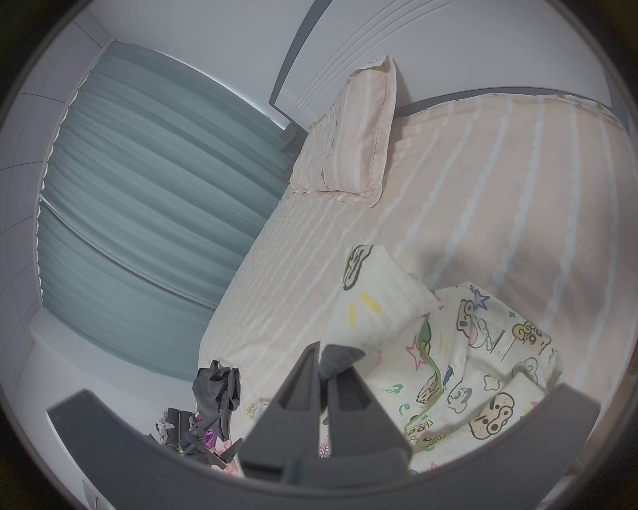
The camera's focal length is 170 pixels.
Operator: I'd like to know which is nearer the camera: pixel (293,219) or pixel (287,290).
Robot: Pixel (287,290)
Operator: I'd like to know which is nearer the camera: pixel (305,186) or pixel (221,278).
Robot: Pixel (305,186)
Operator: I'd like to know which is nearer the camera: pixel (209,131) or pixel (348,113).
Robot: Pixel (348,113)
Operator: How far is pixel (447,132) from me, looking through this camera?
Robot: Around 28.4 cm
Operator: How much distance lies between pixel (221,278) and pixel (447,132), point to point?
Robot: Around 178.5 cm
Operator: Taking depth into account, what's the distance between pixel (293,219) and pixel (348,113)?
Robot: Around 47.0 cm
